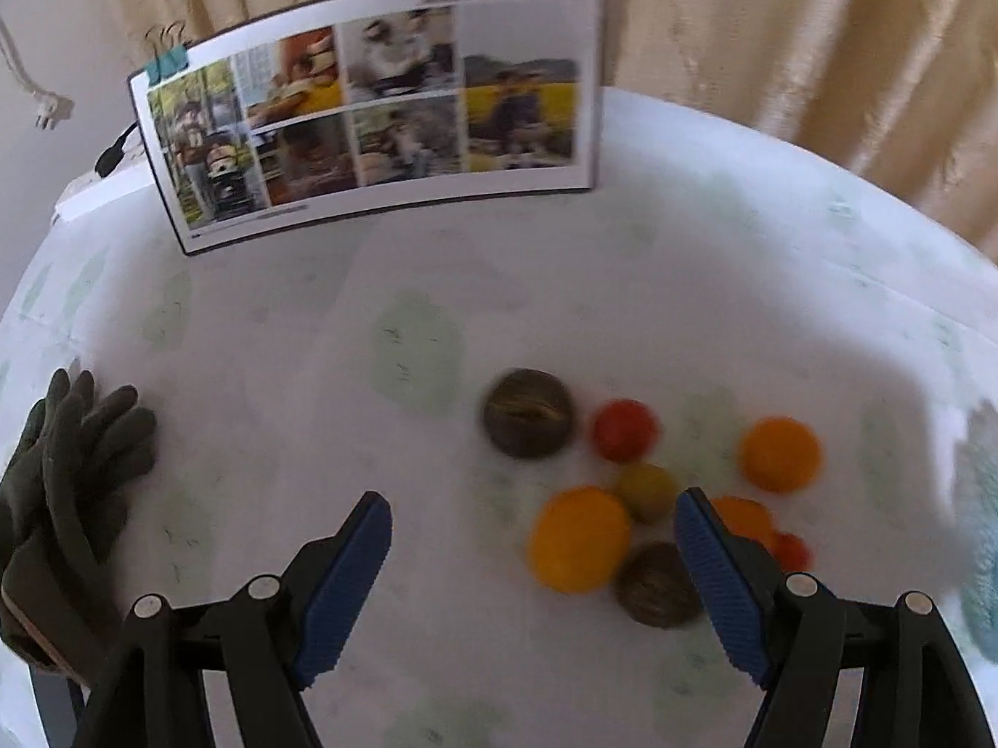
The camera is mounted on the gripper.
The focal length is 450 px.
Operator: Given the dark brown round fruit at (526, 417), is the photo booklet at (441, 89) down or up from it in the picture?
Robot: up
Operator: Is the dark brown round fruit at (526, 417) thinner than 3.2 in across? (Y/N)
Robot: Y
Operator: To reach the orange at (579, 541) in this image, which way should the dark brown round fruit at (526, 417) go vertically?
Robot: down
